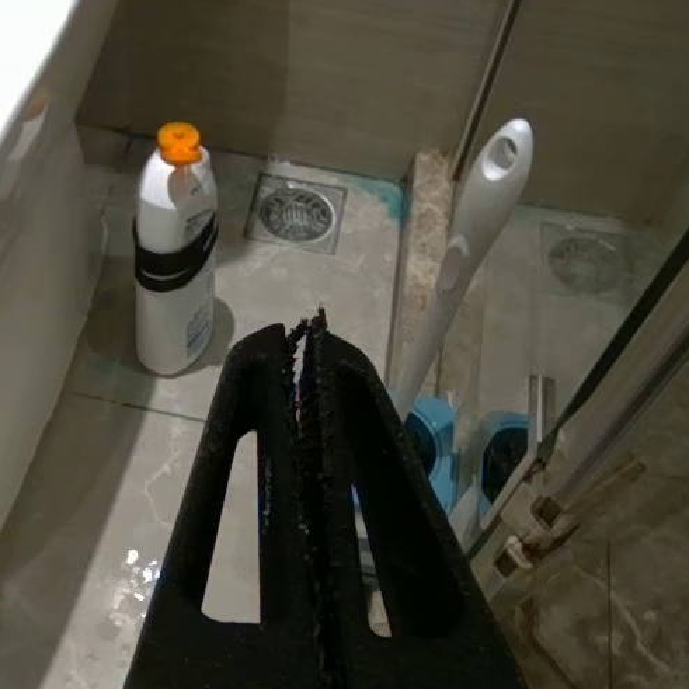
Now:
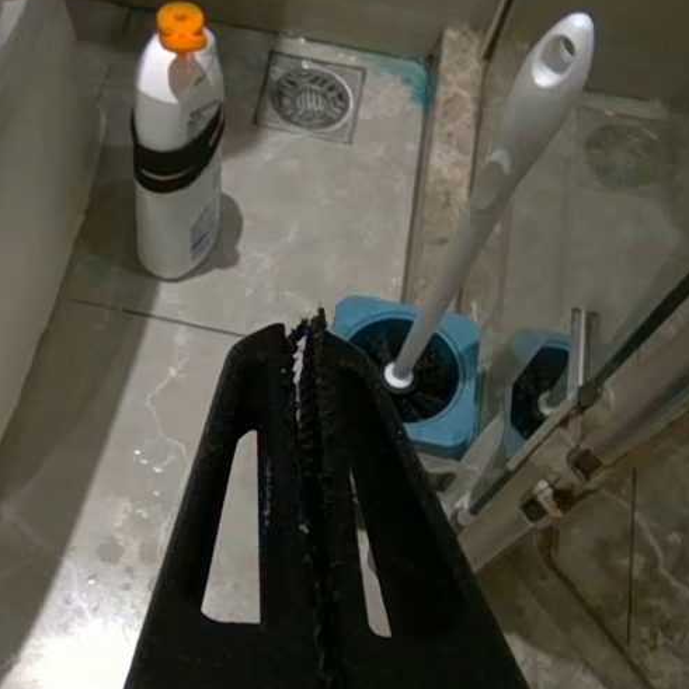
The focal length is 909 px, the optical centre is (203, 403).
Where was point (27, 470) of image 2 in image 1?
[29, 552]
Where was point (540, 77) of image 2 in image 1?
[489, 172]
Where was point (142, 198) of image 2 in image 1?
[142, 298]
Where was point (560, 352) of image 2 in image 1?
[524, 429]
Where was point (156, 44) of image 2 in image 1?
[157, 158]
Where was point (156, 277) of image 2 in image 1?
[153, 373]
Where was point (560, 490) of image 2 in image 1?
[529, 544]
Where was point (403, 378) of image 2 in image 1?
hidden
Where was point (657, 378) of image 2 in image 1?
[601, 422]
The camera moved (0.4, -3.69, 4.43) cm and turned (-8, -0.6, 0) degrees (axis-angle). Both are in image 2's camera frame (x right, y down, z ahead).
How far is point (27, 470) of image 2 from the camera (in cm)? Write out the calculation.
In image 1: (29, 552)
Lens distortion: small
Without the rotation = (29, 552) rotated by (8, 0.6, 0) degrees = (41, 424)
Parallax in y = 424 - 470 = -46 px
Pixels from centre = 424 - 403 = 21 px
Depth = (focal length * move down - pixels from centre * move ahead) / parallax = (909 * (-3.69) - 21 * 4.43) / (-46) = (-3354.21 - 93.03) / (-46) = -3447.24 / (-46) = 74.9 cm
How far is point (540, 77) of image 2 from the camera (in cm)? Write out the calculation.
In image 1: (489, 172)
Lens distortion: small
Without the rotation = (489, 172) rotated by (8, 0.6, 0) degrees = (513, 30)
Parallax in y = 30 - 77 = -47 px
Pixels from centre = 30 - 403 = -373 px
Depth = (focal length * move down - pixels from centre * move ahead) / parallax = (909 * (-3.69) - (-373) * 4.43) / (-47) = (-3354.21 - (-1652.39)) / (-47) = -1701.82 / (-47) = 36.2 cm
